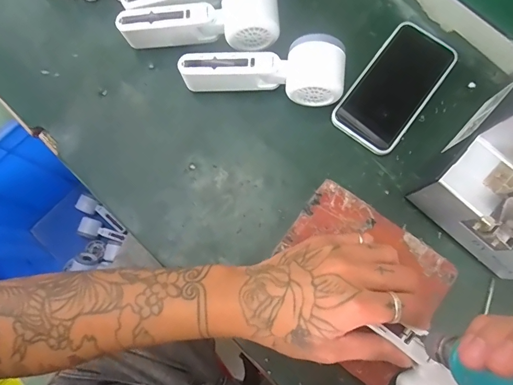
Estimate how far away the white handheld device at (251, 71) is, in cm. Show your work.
Edge pixels: (178, 69), (345, 69)
Actual size across the view ≈ 17.3 cm
Size in pixels = 345 − 178 = 167 px
Focal length ≈ 380 px
Distance = focal length × actual size ÷ size in pixels = 380 × 17.3 ÷ 167 = 39.4 cm
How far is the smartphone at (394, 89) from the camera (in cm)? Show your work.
Edge pixels: (433, 35), (356, 141)
Actual size across the view ≈ 14.1 cm
Size in pixels = √((433 − 356)² + (141 − 35)²) = 131 px
Distance = focal length × actual size ÷ size in pixels = 380 × 14.1 ÷ 131 = 40.9 cm
